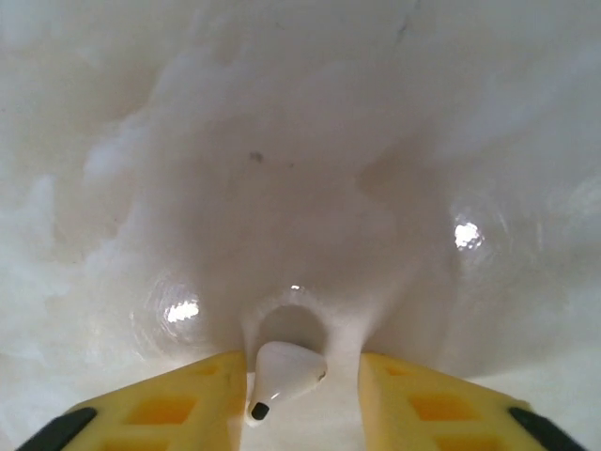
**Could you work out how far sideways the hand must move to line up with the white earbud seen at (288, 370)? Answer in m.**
left by 0.003

